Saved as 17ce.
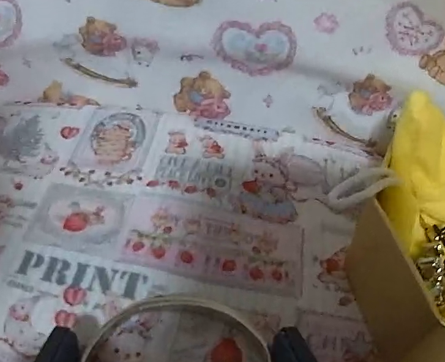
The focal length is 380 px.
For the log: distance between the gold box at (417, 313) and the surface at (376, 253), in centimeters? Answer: 2.8 cm
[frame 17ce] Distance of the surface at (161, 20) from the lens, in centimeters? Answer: 15.8 cm
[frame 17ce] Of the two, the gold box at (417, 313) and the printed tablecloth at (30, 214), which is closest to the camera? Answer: the gold box
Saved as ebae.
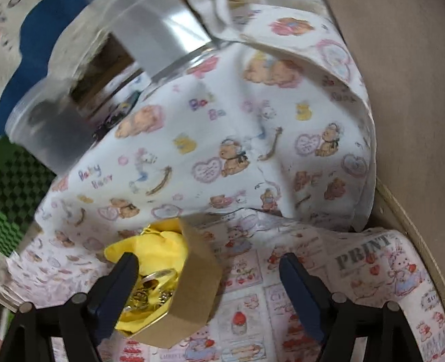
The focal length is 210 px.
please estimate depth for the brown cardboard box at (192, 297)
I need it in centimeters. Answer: 13.6 cm
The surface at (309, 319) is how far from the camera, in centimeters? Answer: 6.1 cm
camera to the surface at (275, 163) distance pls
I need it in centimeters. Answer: 17.0 cm
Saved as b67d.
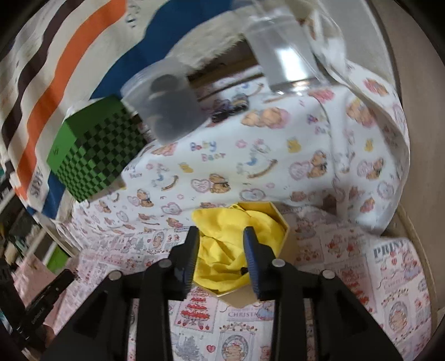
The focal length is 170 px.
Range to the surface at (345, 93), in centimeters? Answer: 11.9 cm
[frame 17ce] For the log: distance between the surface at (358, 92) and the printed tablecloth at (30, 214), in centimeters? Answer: 16.4 cm
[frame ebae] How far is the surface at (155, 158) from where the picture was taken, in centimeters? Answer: 17.3 cm
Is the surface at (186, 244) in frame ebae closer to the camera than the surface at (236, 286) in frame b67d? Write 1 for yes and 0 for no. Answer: 0
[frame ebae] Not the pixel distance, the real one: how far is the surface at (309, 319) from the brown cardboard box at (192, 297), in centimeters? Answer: 9.9 cm
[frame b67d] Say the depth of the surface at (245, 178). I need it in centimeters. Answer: 20.4 cm
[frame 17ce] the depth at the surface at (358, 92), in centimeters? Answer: 17.4 cm
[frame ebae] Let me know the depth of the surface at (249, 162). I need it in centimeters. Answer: 19.8 cm
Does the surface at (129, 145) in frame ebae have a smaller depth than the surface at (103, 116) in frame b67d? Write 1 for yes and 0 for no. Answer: 1
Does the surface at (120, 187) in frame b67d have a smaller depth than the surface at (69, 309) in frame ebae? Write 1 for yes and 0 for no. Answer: 0
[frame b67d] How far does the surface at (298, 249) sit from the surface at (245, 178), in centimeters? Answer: 10.3 cm
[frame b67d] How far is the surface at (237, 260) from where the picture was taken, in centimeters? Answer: 17.8 cm
